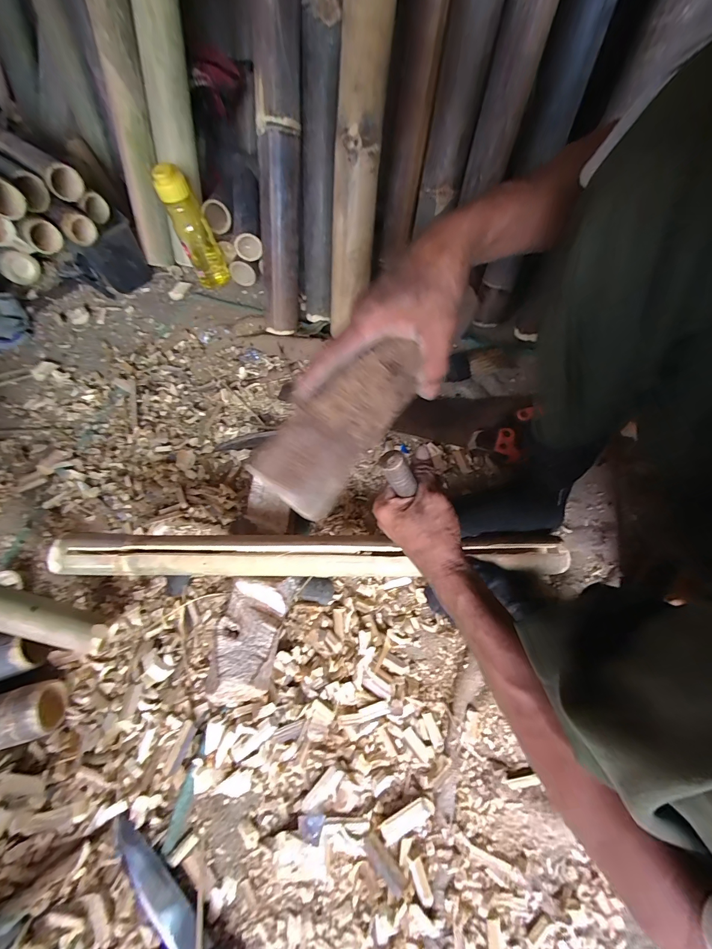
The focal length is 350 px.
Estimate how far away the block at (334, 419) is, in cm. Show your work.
Opposite edges: (414, 342), (279, 499)
True span ≈ 16.4 cm
Apparent span = √((414 - 279)² + (499 - 342)²) = 207 px
Depth = focal length × true span / apparent span = 350 × 16.4 / 207 = 27.7 cm
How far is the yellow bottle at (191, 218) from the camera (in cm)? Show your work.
Opposite edges: (161, 163), (220, 287)
True span ≈ 28.7 cm
Apparent span = √((220 - 161)² + (287 - 163)²) = 137 px
Depth = focal length × true span / apparent span = 350 × 28.7 / 137 = 73.3 cm
